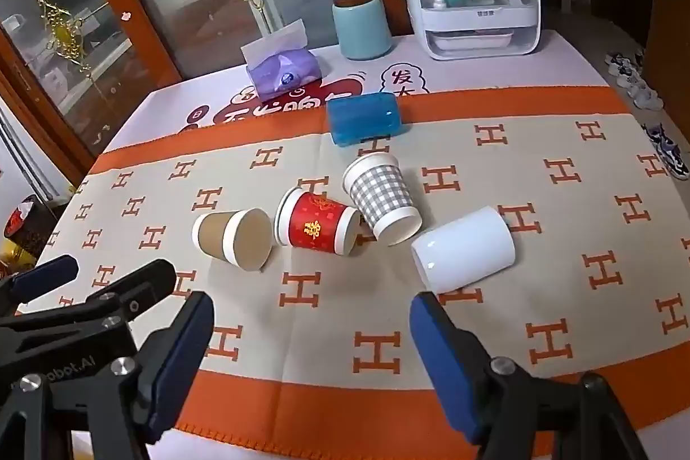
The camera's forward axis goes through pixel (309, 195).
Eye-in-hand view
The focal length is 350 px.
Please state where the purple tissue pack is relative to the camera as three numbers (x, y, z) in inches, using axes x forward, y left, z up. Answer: 25.0, 2.4, 10.1
